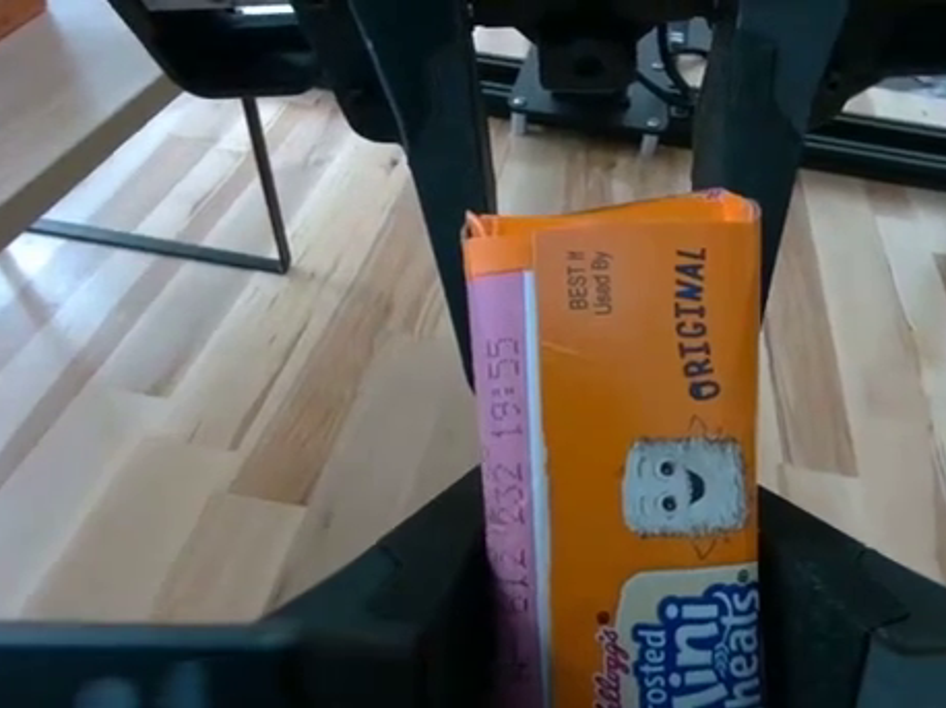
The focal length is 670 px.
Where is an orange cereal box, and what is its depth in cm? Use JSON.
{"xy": [614, 290], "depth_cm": 7.4}
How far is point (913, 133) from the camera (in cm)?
56.9
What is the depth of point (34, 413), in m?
0.33
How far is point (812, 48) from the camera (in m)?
0.10
